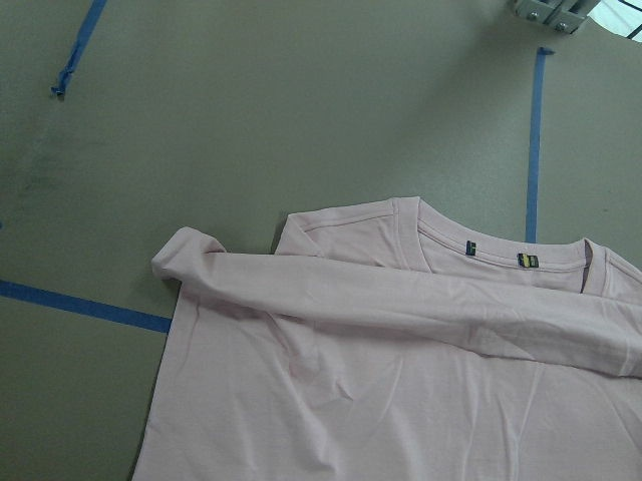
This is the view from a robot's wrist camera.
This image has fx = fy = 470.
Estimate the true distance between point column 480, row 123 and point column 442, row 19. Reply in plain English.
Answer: The direct distance between point column 480, row 123 and point column 442, row 19 works out to 4.6 inches.
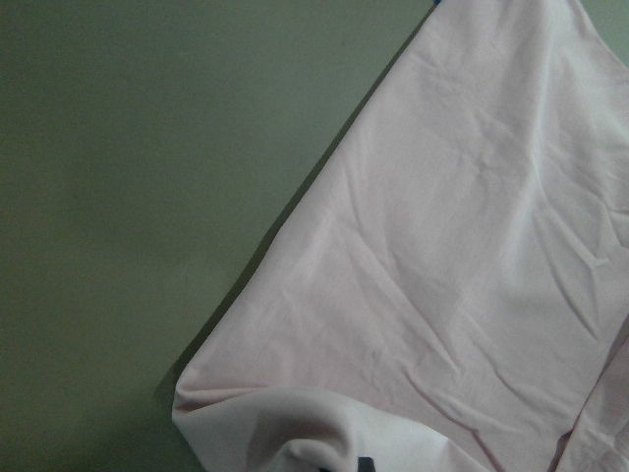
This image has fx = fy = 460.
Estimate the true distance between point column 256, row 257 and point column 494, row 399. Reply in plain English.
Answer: The direct distance between point column 256, row 257 and point column 494, row 399 works out to 6.7 inches.
